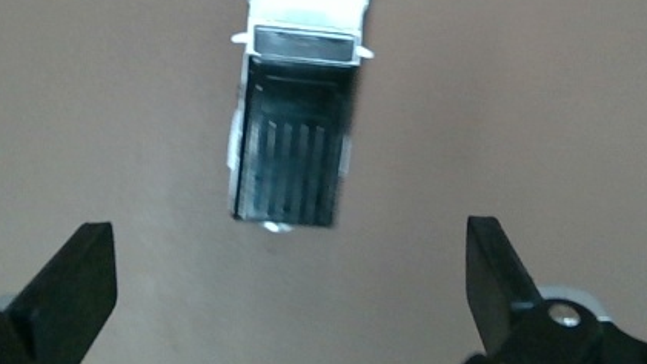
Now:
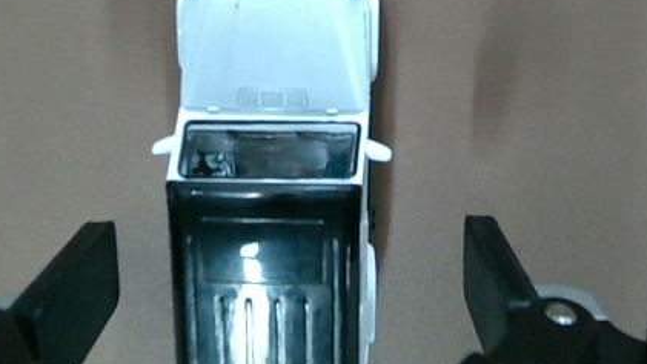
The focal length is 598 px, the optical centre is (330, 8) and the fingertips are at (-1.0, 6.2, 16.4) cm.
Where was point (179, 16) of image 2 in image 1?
out of view
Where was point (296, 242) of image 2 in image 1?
[317, 91]
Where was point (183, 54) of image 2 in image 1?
out of view
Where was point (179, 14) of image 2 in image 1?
out of view
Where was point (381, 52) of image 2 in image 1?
out of view
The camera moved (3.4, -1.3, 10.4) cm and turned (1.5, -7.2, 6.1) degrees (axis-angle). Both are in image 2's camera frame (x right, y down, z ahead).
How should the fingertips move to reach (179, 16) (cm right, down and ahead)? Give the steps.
Same point in image 1: out of view, so can't triangulate
Depth ≈ 14.5 cm
Right of the camera = (x − centre x) × depth / focal length = (179 − 330) × 14.5 / 598 = -3.7 cm
Down from the camera = (y − centre y) × depth / focal length = (16 − 8) × 14.5 / 598 = 0.2 cm
From the fingertips = (right, down, depth) − fingertips = (-3.7, 0.2, 14.5) − (-1.0, 6.2, 16.4) = (-2.7, -6.0, -1.9) cm
Between the fingers? no
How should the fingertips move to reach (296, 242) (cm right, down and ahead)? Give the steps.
Same point in image 1: (317, 91)
Lens distortion: small
Without the rotation = (317, 91) rotated by (-1.5, 7.2, -6.1) degrees = (402, 104)
Disparity in y = 104 − 242 = -138 px
Pixels from centre = 104 − 8 = 96 px
Depth = (focal length × move down − pixels from centre × move ahead) / disparity = (598 × (-1.3) − 96 × 10.4) / (-138) = (-777.4 − 998.4) / (-138) = -1775.8 / (-138) = 12.9 cm
Right of the camera = (x − centre x) × depth / focal length = (296 − 330) × 12.9 / 598 = -0.7 cm
Down from the camera = (y − centre y) × depth / focal length = (242 − 8) × 12.9 / 598 = 5.0 cm
From the fingertips = (right, down, depth) − fingertips = (-0.7, 5.0, 12.9) − (-1.0, 6.2, 16.4) = (0.3, -1.2, -3.5) cm
Between the fingers? maybe
